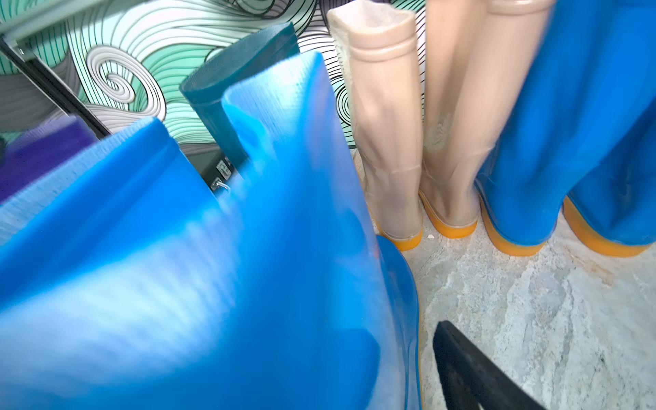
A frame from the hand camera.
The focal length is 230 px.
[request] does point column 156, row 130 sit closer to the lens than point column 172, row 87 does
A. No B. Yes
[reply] B. Yes
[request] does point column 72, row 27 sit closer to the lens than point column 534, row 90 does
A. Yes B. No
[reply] B. No
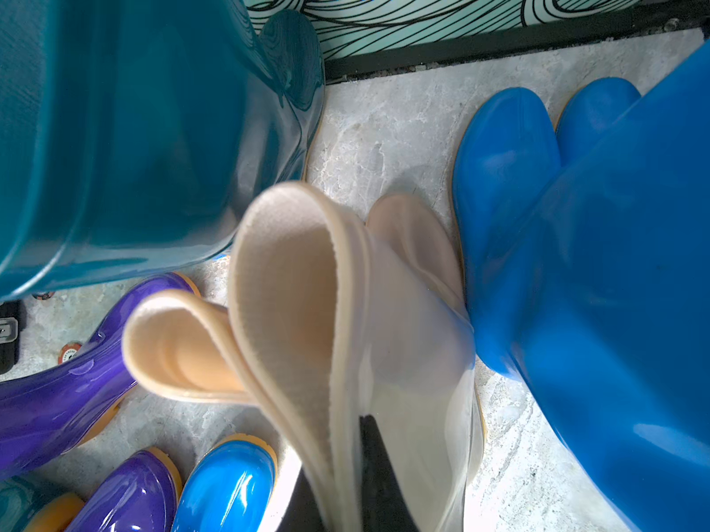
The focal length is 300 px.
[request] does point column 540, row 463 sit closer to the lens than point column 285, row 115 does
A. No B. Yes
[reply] A. No
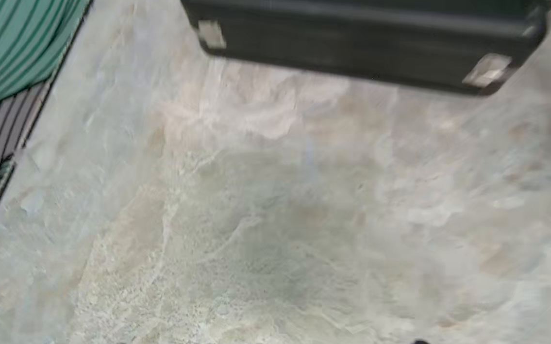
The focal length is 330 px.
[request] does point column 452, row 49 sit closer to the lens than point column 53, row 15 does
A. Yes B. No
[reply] A. Yes
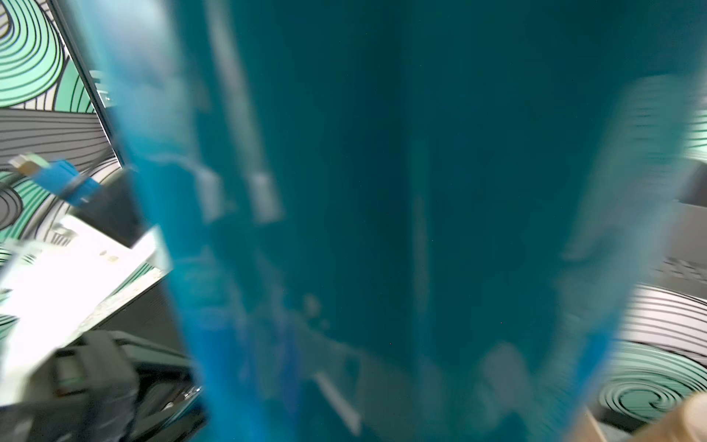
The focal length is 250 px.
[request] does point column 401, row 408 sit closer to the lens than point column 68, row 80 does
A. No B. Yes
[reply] B. Yes
